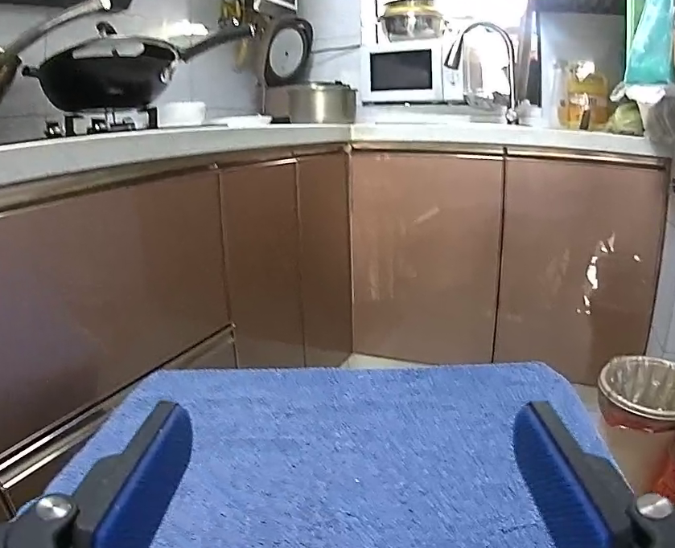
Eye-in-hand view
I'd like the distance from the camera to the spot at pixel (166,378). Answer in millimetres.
Seen from the camera, the spot at pixel (166,378) lies at a depth of 653 millimetres.
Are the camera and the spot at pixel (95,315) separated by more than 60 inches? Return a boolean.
false
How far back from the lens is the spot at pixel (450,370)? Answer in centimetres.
The distance between the lens and the spot at pixel (450,370) is 65.3 centimetres.
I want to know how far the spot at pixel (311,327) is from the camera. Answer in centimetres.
The spot at pixel (311,327) sits 130.5 centimetres from the camera.
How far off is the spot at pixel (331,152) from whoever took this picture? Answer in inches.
From the viewpoint of this photo, the spot at pixel (331,152) is 51.4 inches away.
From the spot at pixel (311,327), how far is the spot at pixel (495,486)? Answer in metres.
The real-world distance between the spot at pixel (311,327) and the spot at pixel (495,486) is approximately 0.906 metres.
